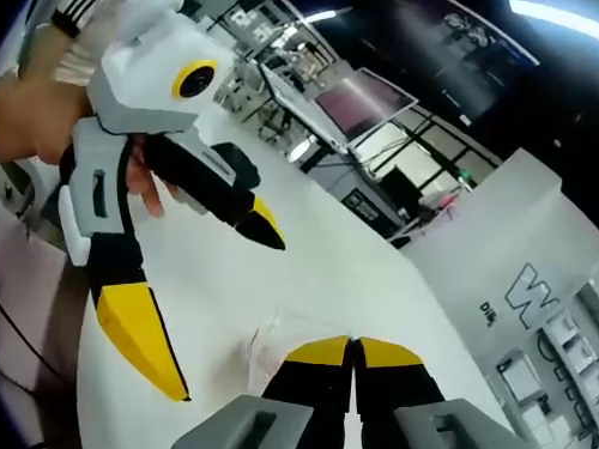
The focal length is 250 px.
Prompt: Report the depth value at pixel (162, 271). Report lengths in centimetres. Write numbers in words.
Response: eighteen centimetres

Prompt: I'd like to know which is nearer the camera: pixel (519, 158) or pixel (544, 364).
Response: pixel (544, 364)

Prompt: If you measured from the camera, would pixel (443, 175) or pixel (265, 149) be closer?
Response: pixel (265, 149)

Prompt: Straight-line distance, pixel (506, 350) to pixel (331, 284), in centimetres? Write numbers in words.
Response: one hundred eighty-eight centimetres

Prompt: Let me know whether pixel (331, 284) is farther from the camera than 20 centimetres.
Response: yes

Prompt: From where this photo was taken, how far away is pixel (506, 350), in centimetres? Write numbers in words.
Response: one hundred twenty-five centimetres

